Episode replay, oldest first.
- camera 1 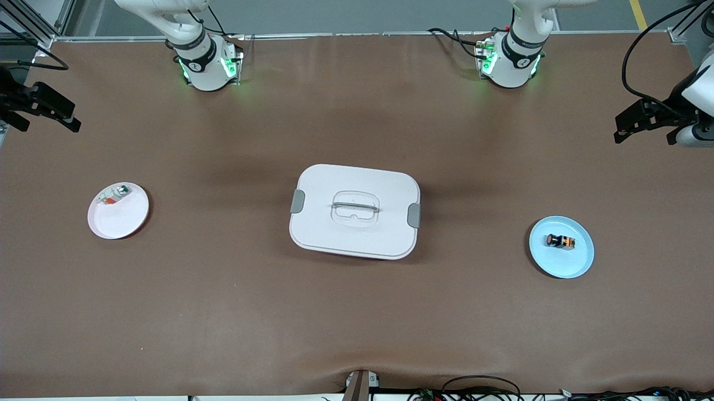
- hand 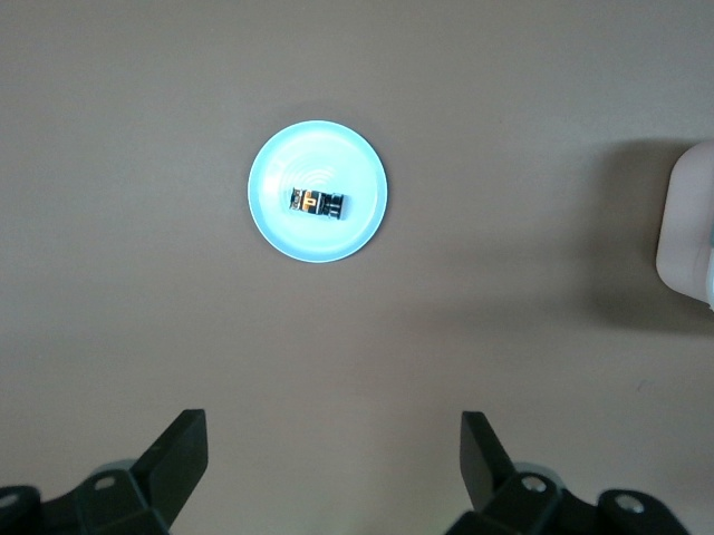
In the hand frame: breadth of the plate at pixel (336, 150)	7.3 inches
